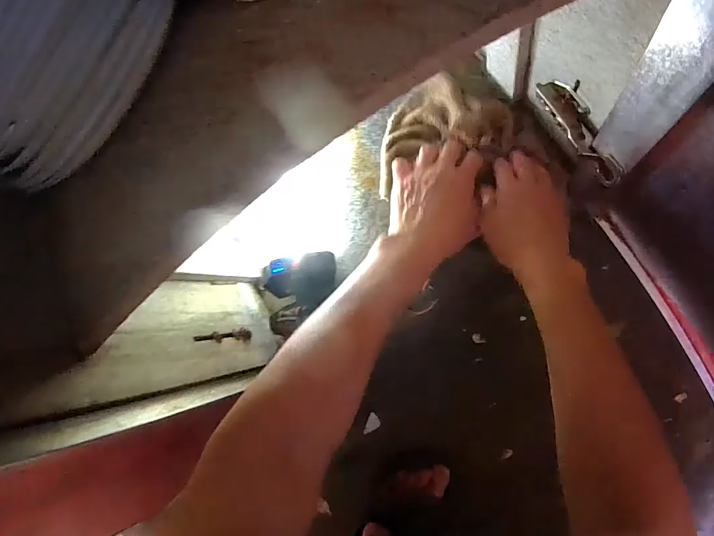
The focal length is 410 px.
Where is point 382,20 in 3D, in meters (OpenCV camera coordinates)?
(0.008, -0.118, 0.169)

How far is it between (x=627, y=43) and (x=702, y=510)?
2.303 ft

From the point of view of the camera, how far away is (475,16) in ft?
0.513

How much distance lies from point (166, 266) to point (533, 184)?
12.90 inches

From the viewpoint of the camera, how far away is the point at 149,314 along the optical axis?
0.320 metres

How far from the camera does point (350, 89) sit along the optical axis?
17.4 centimetres

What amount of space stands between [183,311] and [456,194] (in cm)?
28.0

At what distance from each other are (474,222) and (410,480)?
387mm

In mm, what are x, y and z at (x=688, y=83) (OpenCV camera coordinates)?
(171, -100, 145)

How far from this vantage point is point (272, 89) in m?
0.184

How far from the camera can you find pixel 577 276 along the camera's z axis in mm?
296

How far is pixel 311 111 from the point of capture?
7.02 inches

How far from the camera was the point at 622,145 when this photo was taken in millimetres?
256

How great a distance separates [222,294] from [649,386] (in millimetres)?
591

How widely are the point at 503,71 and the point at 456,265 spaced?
291 mm

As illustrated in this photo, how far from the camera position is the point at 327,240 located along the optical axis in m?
0.527

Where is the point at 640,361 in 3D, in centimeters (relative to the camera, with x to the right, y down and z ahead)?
(40.7, 14.0, 47.7)

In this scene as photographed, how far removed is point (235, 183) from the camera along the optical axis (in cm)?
19.0
